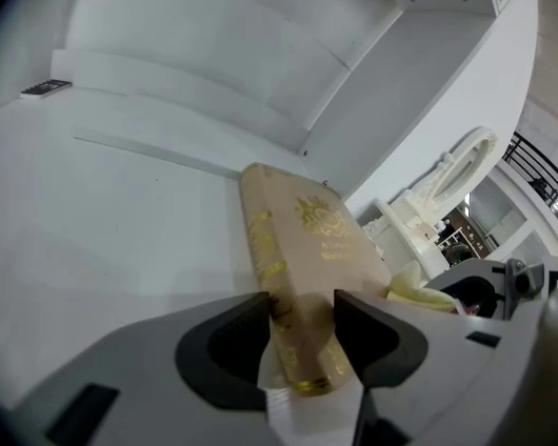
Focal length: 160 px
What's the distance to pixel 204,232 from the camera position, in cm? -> 14.4 cm, roughly.
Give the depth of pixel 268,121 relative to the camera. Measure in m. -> It's 0.334 m away.
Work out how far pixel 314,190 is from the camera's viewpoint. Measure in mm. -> Somewhere near 216 mm.
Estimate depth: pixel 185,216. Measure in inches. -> Depth: 5.6 in.
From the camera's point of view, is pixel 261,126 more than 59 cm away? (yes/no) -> no
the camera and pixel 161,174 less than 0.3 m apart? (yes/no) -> yes
